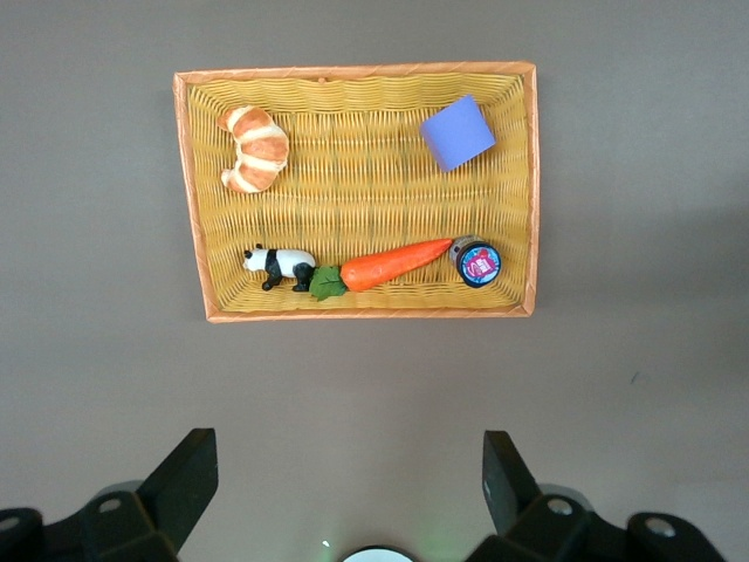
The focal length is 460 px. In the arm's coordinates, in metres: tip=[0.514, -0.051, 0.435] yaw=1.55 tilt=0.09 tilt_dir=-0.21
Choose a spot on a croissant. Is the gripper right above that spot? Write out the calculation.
Croissant: at (261, 139)
Going straight down, the gripper lands at: (375, 278)
Gap right in the image ~ -0.124 m
Gap up in the image ~ 0.164 m
Image right, in the arm's axes = (cos(yaw), sin(yaw)) = (cos(1.55), sin(1.55)) = (0.021, 1.000)
Image up, in the arm's axes = (-sin(yaw), cos(yaw)) = (-1.000, 0.021)
Move = gap right * image right + gap up * image up = -0.124 * (0.021, 1.000) + 0.164 * (-1.000, 0.021) = (-0.167, -0.121) m
Target = tip + move = (0.514, -0.051) + (-0.167, -0.121) = (0.347, -0.172) m
Distance to move = sqrt((-0.167)**2 + (-0.121)**2) = 0.206 m
Lined up (within 0.02 m)? 0.206 >= 0.02, so no
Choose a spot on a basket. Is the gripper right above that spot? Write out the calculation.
Basket: at (363, 187)
Going straight down, the gripper lands at: (375, 278)
Gap right in the image ~ -0.013 m
Gap up in the image ~ 0.111 m
Image right, in the arm's axes = (cos(yaw), sin(yaw)) = (cos(1.55), sin(1.55)) = (0.021, 1.000)
Image up, in the arm's axes = (-sin(yaw), cos(yaw)) = (-1.000, 0.021)
Move = gap right * image right + gap up * image up = -0.013 * (0.021, 1.000) + 0.111 * (-1.000, 0.021) = (-0.111, -0.011) m
Target = tip + move = (0.514, -0.051) + (-0.111, -0.011) = (0.403, -0.062) m
Distance to move = sqrt((-0.111)**2 + (-0.011)**2) = 0.112 m
Lined up (within 0.02 m)? 0.112 >= 0.02, so no
